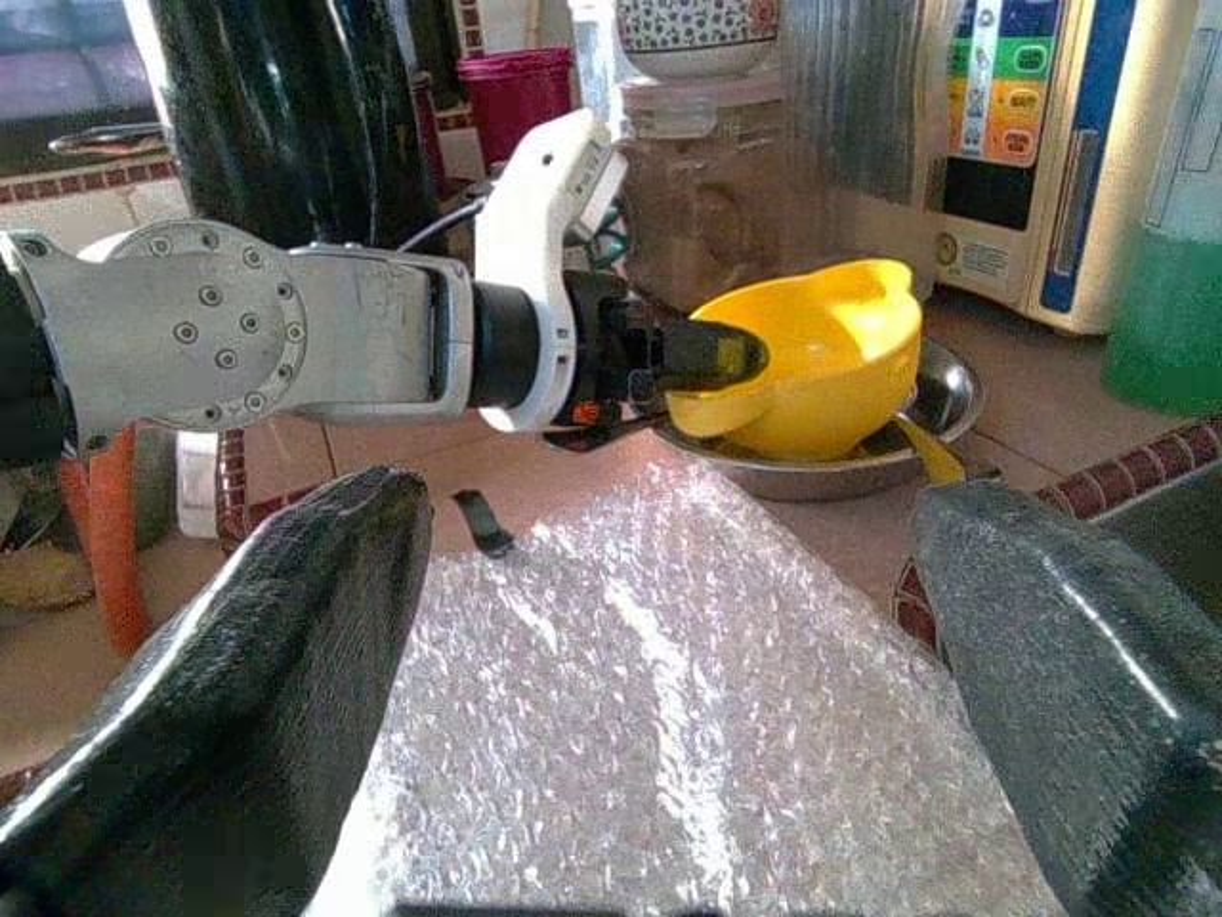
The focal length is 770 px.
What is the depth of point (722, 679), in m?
0.23
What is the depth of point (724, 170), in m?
0.46
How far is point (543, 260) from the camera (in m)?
0.27
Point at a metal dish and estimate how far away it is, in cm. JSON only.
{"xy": [948, 405], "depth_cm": 34.7}
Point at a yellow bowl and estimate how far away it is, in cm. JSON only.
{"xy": [837, 325], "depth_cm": 37.4}
